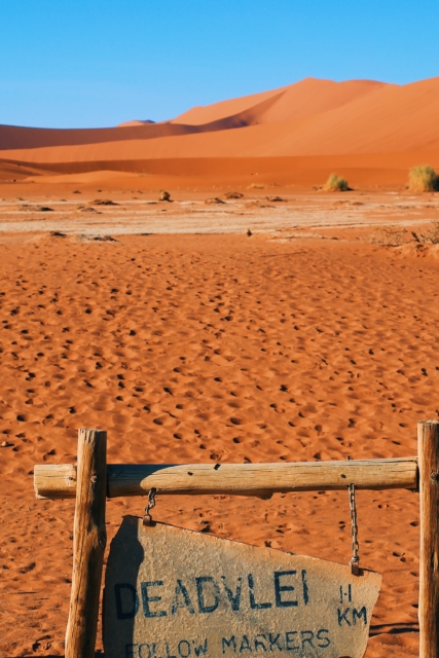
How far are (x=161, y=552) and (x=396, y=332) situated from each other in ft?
33.2

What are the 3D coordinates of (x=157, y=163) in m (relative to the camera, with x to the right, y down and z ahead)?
(-4.30, -11.45, 74.74)

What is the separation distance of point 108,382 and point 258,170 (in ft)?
177

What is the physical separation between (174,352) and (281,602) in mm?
8701

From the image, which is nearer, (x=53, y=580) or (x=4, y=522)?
(x=53, y=580)

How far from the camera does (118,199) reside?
37.8m

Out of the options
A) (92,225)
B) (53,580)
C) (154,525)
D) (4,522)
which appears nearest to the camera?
(154,525)

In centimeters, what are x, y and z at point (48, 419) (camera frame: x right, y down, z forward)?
(-163, 87, 1014)

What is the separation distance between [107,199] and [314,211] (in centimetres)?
935

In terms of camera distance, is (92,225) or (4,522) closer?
(4,522)

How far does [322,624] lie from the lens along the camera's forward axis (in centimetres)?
345

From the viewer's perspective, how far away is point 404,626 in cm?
583

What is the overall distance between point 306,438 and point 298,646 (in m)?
6.37

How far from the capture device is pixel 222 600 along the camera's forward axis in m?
3.39

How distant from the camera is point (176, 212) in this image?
3076 centimetres

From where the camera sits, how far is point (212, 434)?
9.81 meters

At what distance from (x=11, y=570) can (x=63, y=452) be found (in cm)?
261

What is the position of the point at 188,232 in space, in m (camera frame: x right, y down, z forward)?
(-0.67, -2.07, 23.17)

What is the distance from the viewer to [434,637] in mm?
3522

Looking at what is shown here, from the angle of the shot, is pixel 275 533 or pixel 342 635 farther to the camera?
pixel 275 533

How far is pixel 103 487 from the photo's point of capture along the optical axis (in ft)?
11.0

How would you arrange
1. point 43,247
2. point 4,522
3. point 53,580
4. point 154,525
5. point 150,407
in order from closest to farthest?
1. point 154,525
2. point 53,580
3. point 4,522
4. point 150,407
5. point 43,247

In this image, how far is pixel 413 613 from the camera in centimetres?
603
